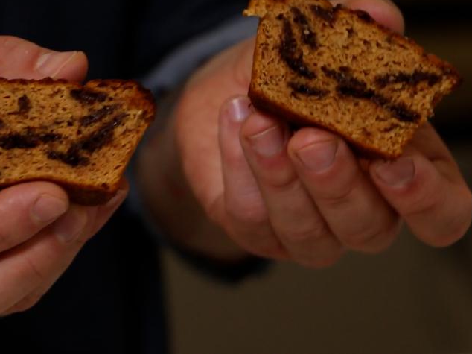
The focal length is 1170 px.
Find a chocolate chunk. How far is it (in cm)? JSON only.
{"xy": [407, 78], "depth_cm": 43.3}
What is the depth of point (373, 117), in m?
0.43
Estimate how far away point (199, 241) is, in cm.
59.9
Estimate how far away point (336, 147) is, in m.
0.42
